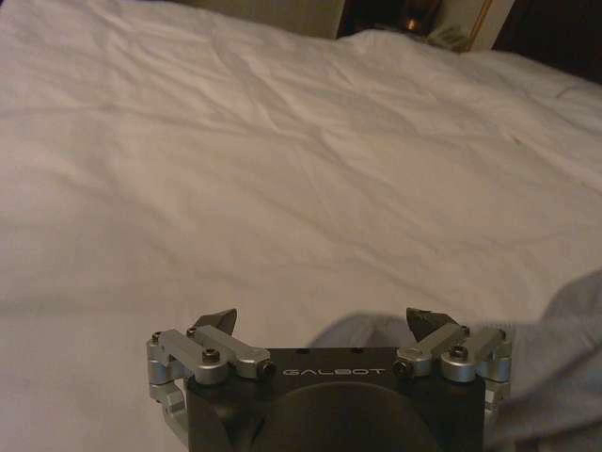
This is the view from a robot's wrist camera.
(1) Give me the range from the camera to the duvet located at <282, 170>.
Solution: Approximately 18.5 in.
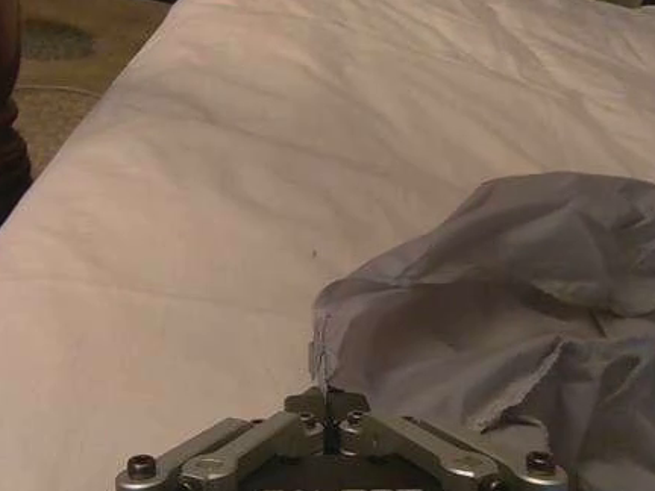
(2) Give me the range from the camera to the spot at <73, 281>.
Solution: Approximately 11.4 in.
